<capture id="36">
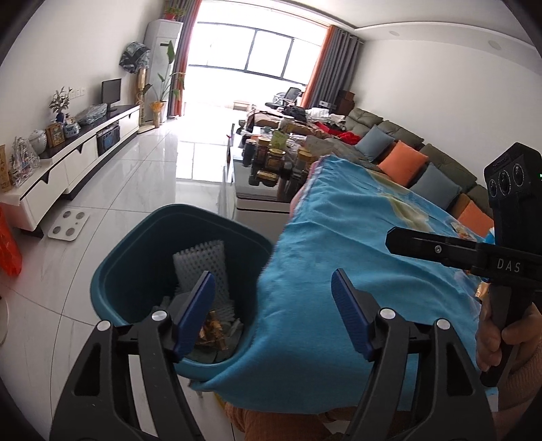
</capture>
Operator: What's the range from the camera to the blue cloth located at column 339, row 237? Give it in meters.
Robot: 0.225 m
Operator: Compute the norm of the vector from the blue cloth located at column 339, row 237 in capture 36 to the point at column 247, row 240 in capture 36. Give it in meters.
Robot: 0.127 m
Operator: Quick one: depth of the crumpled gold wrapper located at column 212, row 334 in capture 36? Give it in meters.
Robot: 0.251 m
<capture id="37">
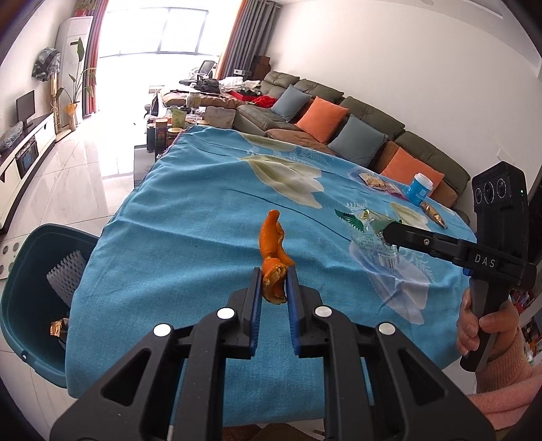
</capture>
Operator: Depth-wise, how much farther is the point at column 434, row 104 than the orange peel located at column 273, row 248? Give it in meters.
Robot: 1.009 m
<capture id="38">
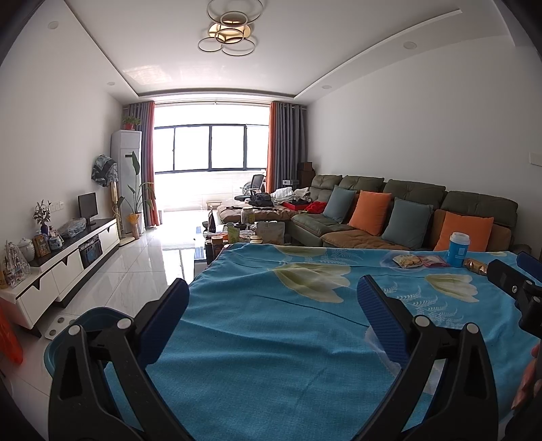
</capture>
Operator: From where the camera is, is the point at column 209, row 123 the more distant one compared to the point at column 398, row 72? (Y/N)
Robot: Y
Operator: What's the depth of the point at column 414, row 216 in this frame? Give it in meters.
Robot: 1.312 m
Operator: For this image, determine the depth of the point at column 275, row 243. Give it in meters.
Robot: 1.180 m
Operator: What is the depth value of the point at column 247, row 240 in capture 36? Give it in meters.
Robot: 0.288 m
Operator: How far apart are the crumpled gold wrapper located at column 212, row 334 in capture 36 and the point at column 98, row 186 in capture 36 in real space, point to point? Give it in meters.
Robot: 1.654 m
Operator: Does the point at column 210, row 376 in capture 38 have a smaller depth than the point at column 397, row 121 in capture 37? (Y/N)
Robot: Y
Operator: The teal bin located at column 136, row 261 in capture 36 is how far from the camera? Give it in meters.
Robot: 0.221 m
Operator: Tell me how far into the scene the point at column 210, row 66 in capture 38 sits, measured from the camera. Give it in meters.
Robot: 2.127 m
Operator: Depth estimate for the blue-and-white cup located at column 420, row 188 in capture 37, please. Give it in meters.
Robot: 0.415 m
